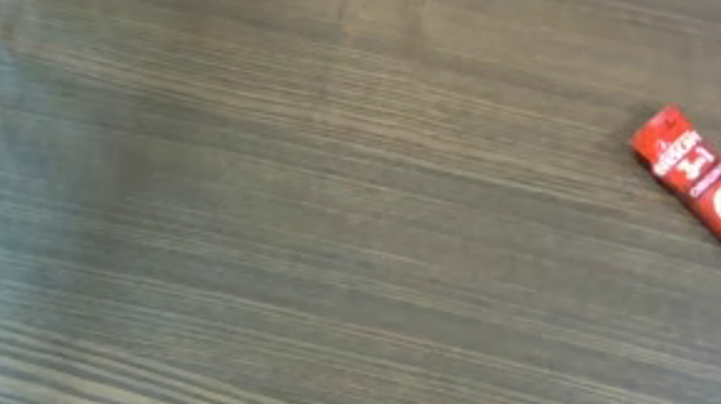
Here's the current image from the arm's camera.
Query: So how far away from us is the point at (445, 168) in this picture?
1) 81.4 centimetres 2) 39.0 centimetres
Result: 2
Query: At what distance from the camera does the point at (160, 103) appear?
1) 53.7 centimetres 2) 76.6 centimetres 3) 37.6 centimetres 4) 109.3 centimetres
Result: 3
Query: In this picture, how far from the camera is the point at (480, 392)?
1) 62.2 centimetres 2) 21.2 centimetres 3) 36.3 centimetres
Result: 3
